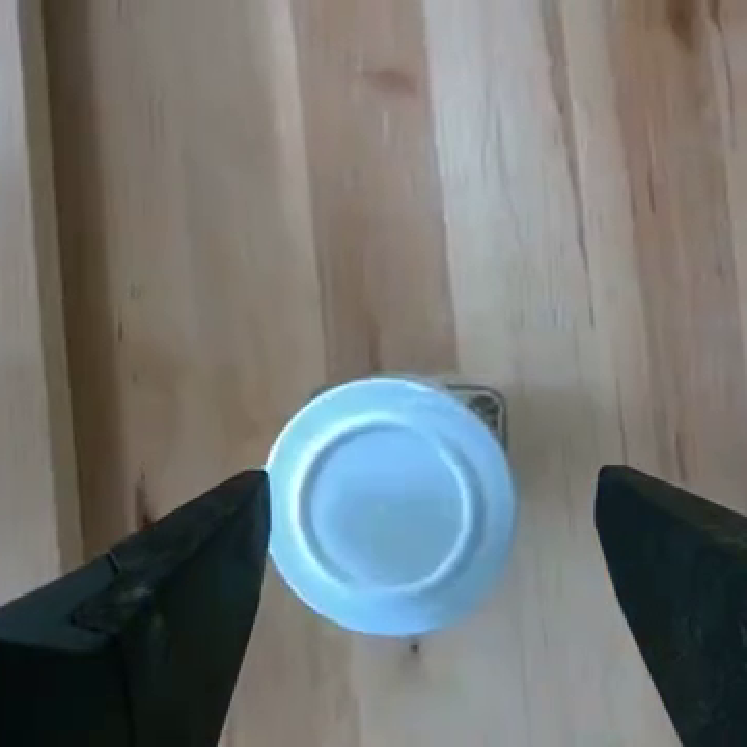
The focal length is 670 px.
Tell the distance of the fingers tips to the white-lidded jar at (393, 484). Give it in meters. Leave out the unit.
0.008
